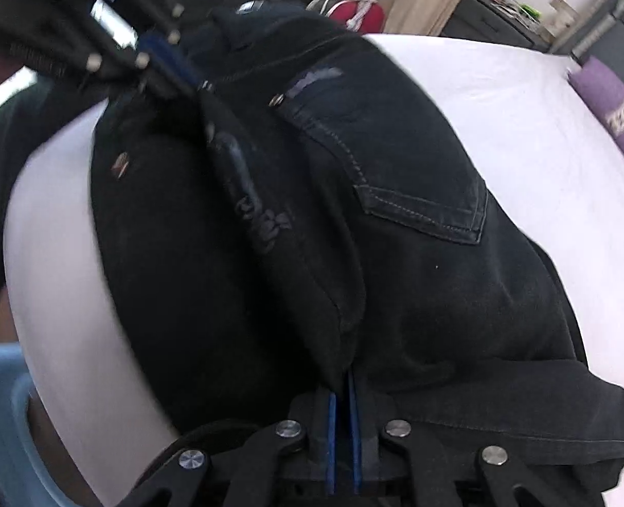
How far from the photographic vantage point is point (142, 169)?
18.4 cm

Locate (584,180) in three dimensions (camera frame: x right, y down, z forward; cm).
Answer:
(42.6, -13.0, 35.2)

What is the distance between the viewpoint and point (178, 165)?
183mm

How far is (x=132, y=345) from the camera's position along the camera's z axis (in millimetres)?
148

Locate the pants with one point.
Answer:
(414, 263)

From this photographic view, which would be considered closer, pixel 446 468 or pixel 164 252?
pixel 446 468

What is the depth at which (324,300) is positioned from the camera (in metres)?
0.128

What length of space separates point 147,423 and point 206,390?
3.7 cm

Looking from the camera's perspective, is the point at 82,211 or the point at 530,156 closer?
the point at 82,211

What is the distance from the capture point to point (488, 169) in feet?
0.856

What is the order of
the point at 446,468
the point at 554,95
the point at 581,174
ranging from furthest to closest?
the point at 554,95 > the point at 581,174 > the point at 446,468

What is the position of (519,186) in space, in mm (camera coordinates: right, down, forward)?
(210, -74, 268)

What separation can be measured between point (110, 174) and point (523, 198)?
361mm

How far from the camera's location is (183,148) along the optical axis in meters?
0.189

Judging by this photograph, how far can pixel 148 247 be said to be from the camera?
0.162 meters

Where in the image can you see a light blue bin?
(23, 442)

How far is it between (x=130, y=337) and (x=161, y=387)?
33 millimetres

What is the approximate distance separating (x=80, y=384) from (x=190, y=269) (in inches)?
3.55

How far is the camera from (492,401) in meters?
0.130
